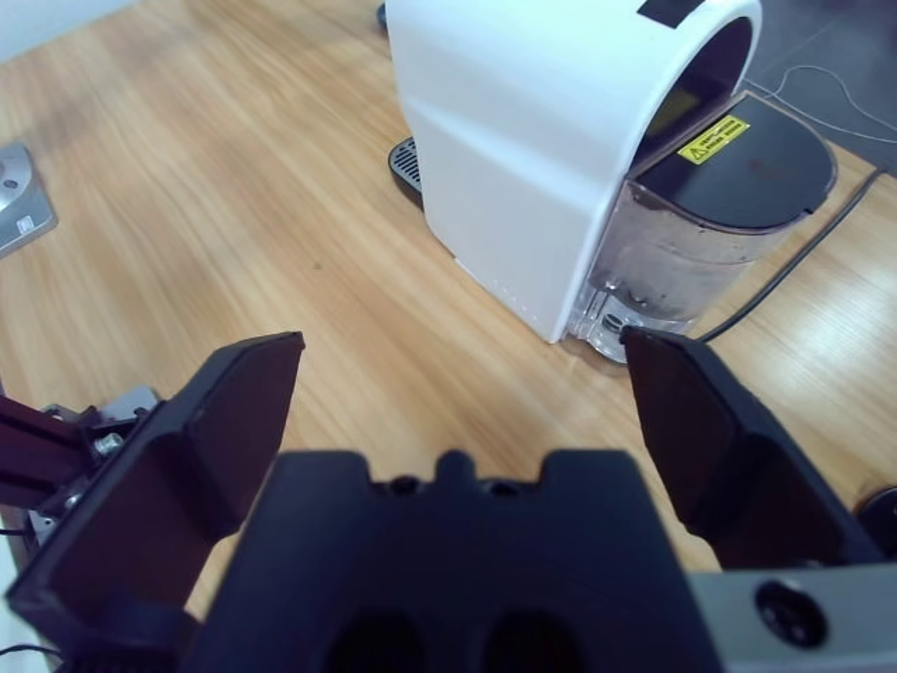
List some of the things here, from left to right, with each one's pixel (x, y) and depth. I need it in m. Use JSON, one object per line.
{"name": "silver metal device", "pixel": [27, 213], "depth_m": 0.423}
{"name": "white coffee machine", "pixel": [596, 167], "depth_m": 0.203}
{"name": "black round object", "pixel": [779, 170], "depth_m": 0.194}

